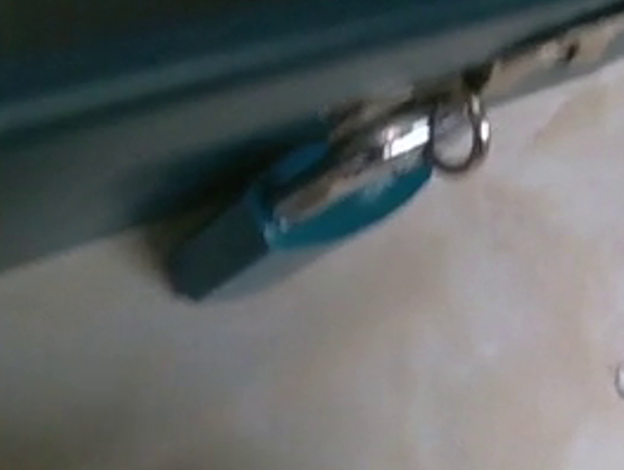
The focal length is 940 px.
Looking at this photo, is the tiny blue-grey metal padlock at (302,214) or the point at (473,316) farther from where the picture was taken?
(A) the point at (473,316)
(B) the tiny blue-grey metal padlock at (302,214)
(A)
Guess how far the point at (288,324) is from the lens.
(A) 62 millimeters
(B) 124 millimeters
(B)
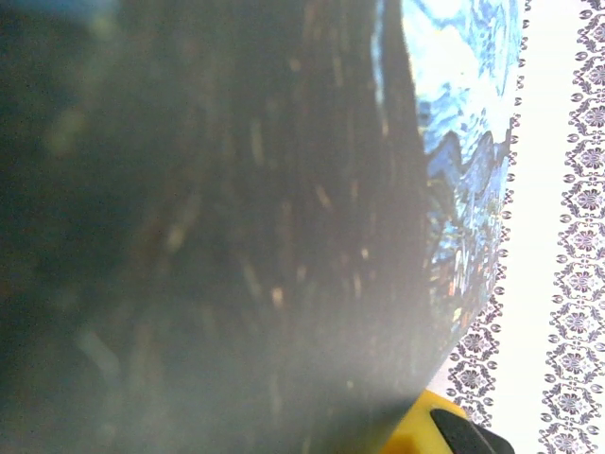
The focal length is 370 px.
Guess how far the point at (603,266) is from the lens.
(A) 521 millimeters
(B) 252 millimeters
(A)
